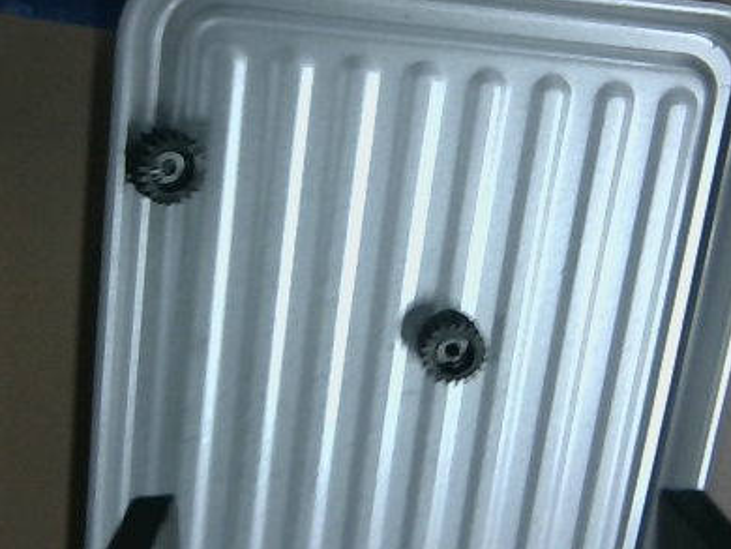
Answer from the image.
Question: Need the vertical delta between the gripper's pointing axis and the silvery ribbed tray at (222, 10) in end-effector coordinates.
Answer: A correction of 10.4 cm up.

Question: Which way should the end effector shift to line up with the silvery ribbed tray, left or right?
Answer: Left, judging by the image.

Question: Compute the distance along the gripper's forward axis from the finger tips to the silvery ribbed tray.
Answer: 10.9 cm along the approach axis.

